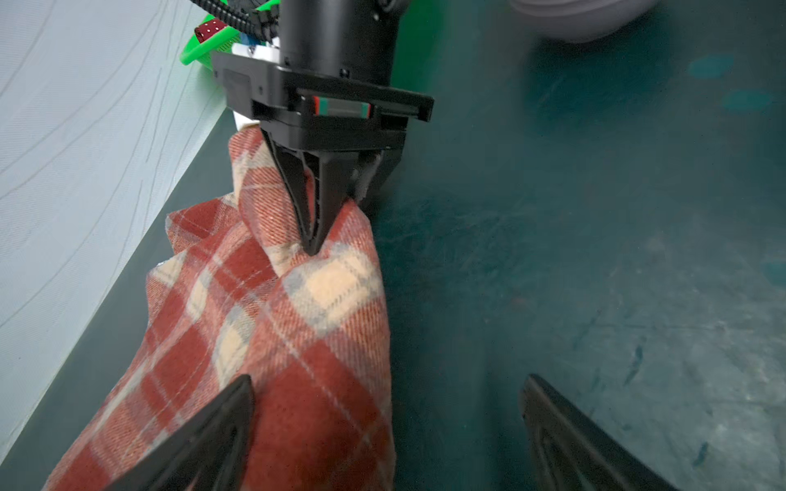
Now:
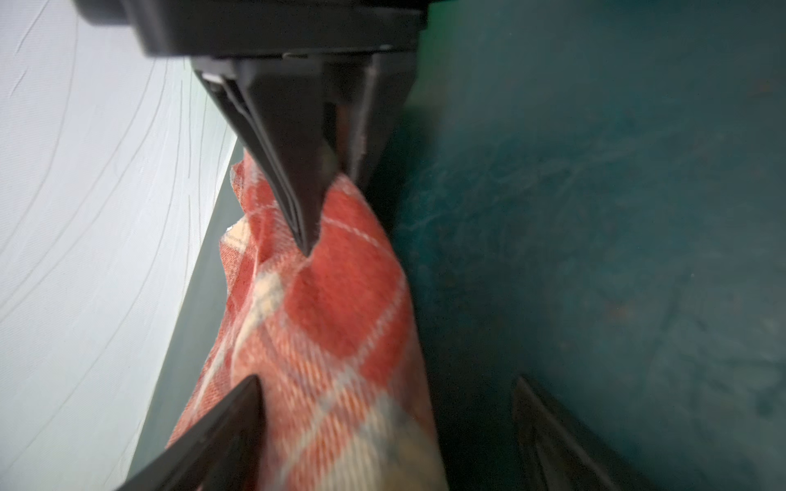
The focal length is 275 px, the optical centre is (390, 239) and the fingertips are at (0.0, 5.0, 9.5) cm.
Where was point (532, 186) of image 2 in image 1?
[477, 224]
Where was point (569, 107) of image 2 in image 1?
[502, 181]
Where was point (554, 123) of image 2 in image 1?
[493, 188]
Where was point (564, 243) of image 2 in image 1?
[492, 260]
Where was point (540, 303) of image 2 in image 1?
[476, 295]
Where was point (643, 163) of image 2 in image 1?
[537, 220]
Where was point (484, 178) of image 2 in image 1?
[447, 214]
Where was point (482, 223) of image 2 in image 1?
[443, 243]
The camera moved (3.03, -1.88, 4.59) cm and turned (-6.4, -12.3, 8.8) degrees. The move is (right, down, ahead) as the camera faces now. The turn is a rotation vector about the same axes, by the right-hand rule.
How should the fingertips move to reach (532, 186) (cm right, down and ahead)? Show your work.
Same point in image 1: (477, 224)
Lens distortion: small, but non-square pixels can throw off triangulation
Depth ≈ 11.1 cm
Right of the camera ≈ 5.8 cm
Down from the camera ≈ -2.0 cm
From the fingertips = (right, down, depth) - fingertips = (5.8, -2.0, 11.1) - (0.0, 5.0, 9.5) = (5.8, -7.0, 1.6) cm
Would the fingertips close on that exact spot? no
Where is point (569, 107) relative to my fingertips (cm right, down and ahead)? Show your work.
Same point in image 1: (502, 181)
Lens distortion: small
Corrected for the turn = (502, 181) rotated by (6.4, 12.3, -8.8) degrees = (569, 114)
Disparity in y = 114 - 107 = 7 px, too small to triangulate
Depth ≈ 10.9 cm
Right of the camera ≈ 7.1 cm
Down from the camera ≈ -4.9 cm
From the fingertips = (right, down, depth) - fingertips = (7.1, -4.9, 10.9) - (0.0, 5.0, 9.5) = (7.1, -9.9, 1.4) cm
Would the fingertips close on that exact spot? no
